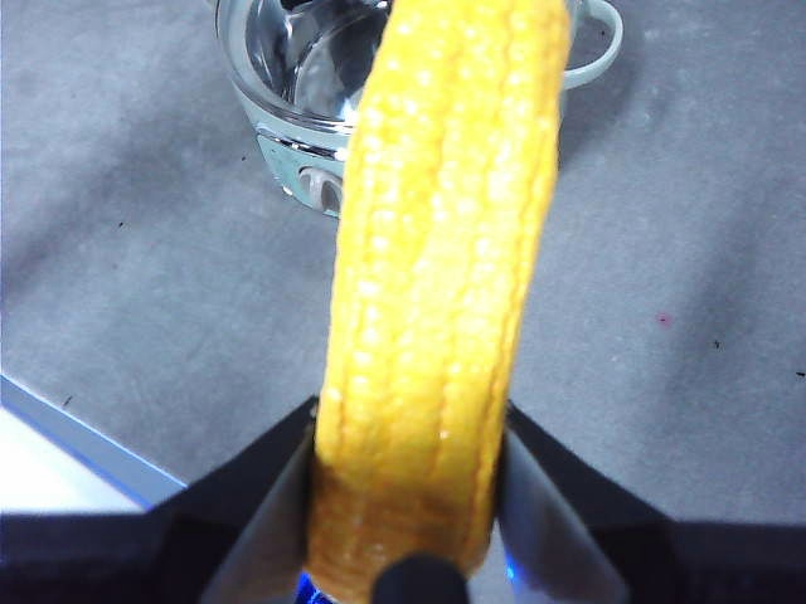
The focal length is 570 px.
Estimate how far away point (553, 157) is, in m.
0.098
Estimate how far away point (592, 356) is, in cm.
39.5
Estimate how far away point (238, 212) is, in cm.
48.9
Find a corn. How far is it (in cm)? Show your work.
Pixel: (451, 169)
Endpoints: (334, 288), (521, 309)
Span in pixels = √((521 - 334)² + (309 - 288)²) = 188 px
Real span ≈ 3.3 cm
Distance from the camera = focal length × real span / span in pixels = 570 × 3.3 / 188 = 10.0 cm
